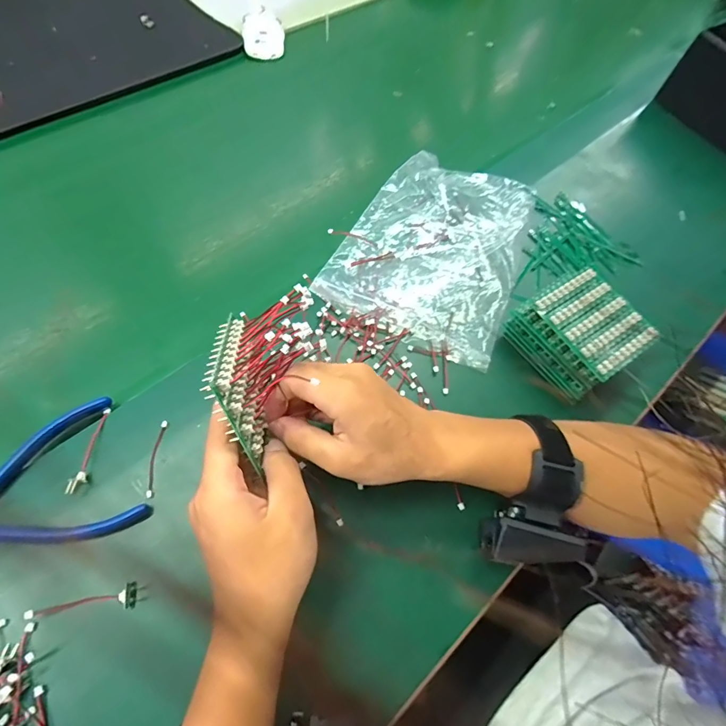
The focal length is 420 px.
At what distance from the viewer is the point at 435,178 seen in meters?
0.474

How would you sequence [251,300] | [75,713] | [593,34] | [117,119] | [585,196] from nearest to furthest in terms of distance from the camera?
[75,713] < [251,300] < [585,196] < [117,119] < [593,34]

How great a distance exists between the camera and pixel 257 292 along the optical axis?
415 millimetres

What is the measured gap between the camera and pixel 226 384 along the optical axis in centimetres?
23.5

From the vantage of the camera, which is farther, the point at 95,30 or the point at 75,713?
the point at 95,30

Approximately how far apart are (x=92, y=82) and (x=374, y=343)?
55.1 cm

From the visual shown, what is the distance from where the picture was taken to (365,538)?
315 millimetres

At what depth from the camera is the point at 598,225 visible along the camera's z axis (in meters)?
0.481

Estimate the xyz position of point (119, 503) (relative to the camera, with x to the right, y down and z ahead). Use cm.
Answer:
(-17.5, 10.1, 30.3)

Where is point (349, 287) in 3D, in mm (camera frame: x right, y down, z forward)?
(-13, -72, 403)

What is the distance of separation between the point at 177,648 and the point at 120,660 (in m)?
0.034

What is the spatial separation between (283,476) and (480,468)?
129 millimetres

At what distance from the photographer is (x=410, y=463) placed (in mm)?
274

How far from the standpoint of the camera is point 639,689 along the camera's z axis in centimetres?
39.9

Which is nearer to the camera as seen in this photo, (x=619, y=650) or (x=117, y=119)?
(x=619, y=650)

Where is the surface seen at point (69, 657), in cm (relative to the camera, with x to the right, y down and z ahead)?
(-18.5, 18.6, 26.6)

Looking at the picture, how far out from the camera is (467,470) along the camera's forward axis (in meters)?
0.277

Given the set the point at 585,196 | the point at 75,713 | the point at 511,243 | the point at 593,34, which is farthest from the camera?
the point at 593,34

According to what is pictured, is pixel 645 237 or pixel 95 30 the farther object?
pixel 95 30

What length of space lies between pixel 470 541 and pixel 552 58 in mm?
1348

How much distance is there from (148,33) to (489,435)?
2.399ft

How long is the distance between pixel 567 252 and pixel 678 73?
402 mm

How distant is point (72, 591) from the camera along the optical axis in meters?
0.280
